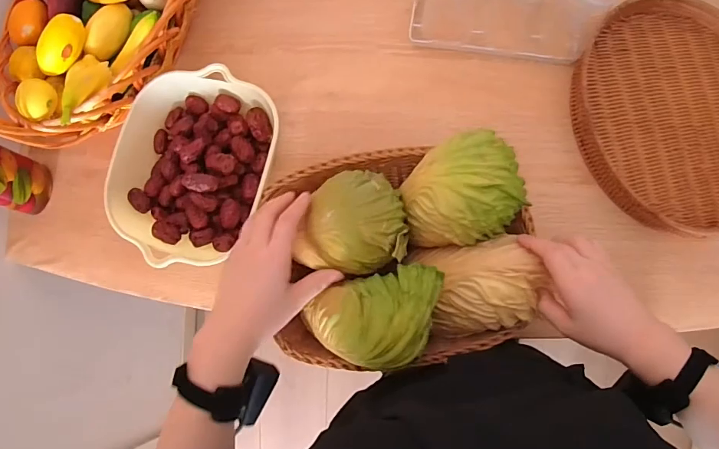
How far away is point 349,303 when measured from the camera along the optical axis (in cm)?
41.7

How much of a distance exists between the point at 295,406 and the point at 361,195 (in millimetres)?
1125

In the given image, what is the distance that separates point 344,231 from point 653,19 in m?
0.555

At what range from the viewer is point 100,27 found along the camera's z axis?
1.712 feet

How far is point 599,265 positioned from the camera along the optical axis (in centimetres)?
38.8

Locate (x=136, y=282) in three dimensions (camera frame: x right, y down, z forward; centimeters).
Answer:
(-32.3, 9.2, 62.6)

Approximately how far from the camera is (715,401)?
29.7 centimetres

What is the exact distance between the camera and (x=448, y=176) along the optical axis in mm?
427

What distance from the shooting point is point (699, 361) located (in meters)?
0.328

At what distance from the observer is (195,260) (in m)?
0.545

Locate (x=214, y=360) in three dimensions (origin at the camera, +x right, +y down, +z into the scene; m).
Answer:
(-0.129, 0.121, 0.390)

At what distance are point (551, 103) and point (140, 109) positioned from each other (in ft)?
1.782

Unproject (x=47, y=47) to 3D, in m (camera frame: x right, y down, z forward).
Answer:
(-0.406, -0.200, 0.471)

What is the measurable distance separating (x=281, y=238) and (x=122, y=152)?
11.19 inches

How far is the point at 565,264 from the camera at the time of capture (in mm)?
398

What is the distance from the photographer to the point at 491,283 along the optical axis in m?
0.427
